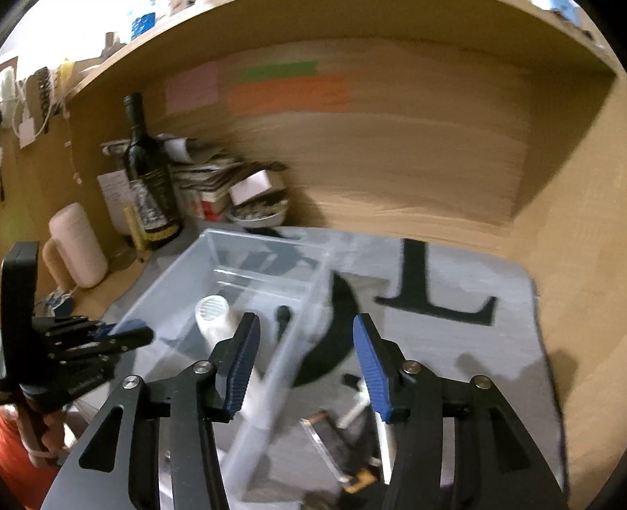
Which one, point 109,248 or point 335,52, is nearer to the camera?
point 335,52

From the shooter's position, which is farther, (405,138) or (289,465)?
(405,138)

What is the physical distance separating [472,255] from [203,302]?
1.258ft

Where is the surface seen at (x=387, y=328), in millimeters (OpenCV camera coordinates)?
(83, 82, 261)

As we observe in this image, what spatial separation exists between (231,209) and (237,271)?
146 mm

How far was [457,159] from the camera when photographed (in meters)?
0.334

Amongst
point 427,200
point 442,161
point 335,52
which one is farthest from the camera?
point 427,200

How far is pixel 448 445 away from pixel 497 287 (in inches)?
9.13

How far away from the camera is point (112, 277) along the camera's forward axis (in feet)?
1.165

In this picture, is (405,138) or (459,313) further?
(405,138)

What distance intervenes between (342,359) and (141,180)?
1.187ft

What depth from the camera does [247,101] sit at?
0.374 metres

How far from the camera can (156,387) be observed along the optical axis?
0.208 feet

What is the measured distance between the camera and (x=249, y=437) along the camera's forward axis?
12.0 cm

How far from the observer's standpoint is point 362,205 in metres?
0.434

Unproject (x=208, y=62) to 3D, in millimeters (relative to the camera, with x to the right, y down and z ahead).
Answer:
(-194, -368, 334)

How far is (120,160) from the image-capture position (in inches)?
15.11

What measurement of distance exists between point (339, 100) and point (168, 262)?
38.1 cm

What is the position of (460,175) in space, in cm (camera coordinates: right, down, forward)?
(24.6, -13.3, 34.6)

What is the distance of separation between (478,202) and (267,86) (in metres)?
0.416

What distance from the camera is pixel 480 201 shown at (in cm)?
35.4

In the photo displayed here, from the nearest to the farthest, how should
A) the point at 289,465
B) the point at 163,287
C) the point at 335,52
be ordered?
the point at 289,465 → the point at 163,287 → the point at 335,52

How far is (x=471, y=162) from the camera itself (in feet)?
1.070
